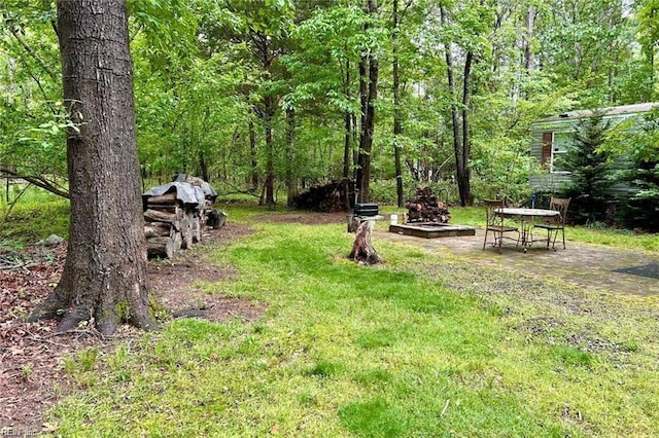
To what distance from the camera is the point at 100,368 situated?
2.54 meters

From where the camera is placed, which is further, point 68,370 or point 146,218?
point 146,218

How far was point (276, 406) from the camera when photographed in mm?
2209

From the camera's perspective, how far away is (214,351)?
9.33 ft

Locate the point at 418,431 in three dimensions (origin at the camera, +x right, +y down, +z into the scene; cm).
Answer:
(42, 101, 202)

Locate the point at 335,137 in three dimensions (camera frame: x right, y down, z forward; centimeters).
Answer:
(17, -244, 1275)

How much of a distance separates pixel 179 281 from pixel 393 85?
419 inches

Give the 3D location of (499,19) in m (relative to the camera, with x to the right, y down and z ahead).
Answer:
(6.53, -7.67, 16.38)

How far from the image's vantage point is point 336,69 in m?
11.5

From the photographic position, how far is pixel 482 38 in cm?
923

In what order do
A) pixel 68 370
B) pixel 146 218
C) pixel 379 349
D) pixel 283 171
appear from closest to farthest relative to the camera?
pixel 68 370 → pixel 379 349 → pixel 146 218 → pixel 283 171

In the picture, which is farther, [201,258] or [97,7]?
[201,258]

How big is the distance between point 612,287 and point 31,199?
14302 millimetres

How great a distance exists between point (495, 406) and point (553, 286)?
2.97m

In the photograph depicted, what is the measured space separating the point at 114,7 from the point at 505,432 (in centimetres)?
362

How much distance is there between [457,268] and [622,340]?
2.44 m

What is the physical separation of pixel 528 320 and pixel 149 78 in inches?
297

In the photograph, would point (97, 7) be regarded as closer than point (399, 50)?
Yes

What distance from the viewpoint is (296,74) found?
38.4ft

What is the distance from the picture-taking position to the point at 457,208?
13.8m

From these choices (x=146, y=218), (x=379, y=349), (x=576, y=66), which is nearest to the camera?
(x=379, y=349)

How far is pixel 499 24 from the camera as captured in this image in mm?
16219

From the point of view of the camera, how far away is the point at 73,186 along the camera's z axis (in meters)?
3.04
